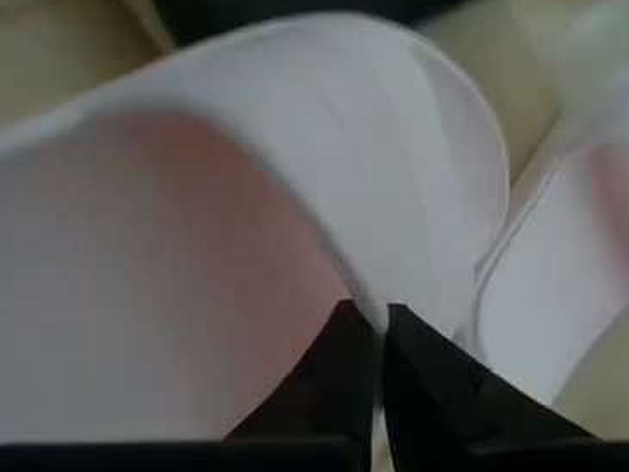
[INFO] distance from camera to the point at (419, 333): 88 mm
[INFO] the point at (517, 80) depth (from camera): 349 mm
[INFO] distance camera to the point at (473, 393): 68 mm
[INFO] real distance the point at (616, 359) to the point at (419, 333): 410 mm
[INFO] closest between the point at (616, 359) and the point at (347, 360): The point at (347, 360)
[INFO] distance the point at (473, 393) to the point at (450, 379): 4 mm
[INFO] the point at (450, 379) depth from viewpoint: 72 mm
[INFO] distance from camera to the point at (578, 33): 442 mm
